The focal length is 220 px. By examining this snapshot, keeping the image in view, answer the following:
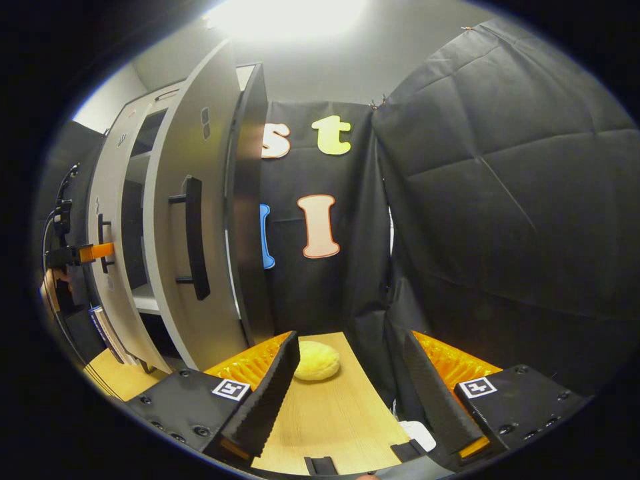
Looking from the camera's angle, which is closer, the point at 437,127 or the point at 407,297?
the point at 437,127

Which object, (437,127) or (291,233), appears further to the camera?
(291,233)

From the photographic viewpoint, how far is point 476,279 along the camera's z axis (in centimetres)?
42.0

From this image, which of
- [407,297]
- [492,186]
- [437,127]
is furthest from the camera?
[407,297]

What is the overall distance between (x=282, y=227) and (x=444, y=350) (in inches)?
33.43

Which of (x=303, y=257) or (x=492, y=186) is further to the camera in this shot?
(x=303, y=257)

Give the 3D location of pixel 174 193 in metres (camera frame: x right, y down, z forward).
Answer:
(-0.155, -0.055, 0.182)

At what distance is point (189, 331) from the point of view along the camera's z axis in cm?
17.7

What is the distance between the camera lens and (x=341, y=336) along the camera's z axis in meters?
0.796

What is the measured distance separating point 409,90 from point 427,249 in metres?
0.728

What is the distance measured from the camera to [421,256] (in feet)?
2.314

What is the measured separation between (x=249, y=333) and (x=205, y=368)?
211 mm

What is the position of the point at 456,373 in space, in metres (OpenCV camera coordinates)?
(0.063, 0.075, 0.069)

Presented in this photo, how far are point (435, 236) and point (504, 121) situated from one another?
439 mm

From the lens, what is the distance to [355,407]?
36.1cm

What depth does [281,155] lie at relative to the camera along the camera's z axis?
911 millimetres

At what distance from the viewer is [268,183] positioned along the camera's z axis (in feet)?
2.941

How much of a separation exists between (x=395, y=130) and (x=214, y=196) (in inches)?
29.99

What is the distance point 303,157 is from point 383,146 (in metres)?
0.377

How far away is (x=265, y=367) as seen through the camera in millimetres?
95

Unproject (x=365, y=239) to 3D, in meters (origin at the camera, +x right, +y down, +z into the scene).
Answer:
(0.208, -0.005, 0.959)

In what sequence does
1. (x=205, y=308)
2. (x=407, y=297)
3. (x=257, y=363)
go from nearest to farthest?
(x=257, y=363) < (x=205, y=308) < (x=407, y=297)

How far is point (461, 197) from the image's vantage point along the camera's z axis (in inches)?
17.30
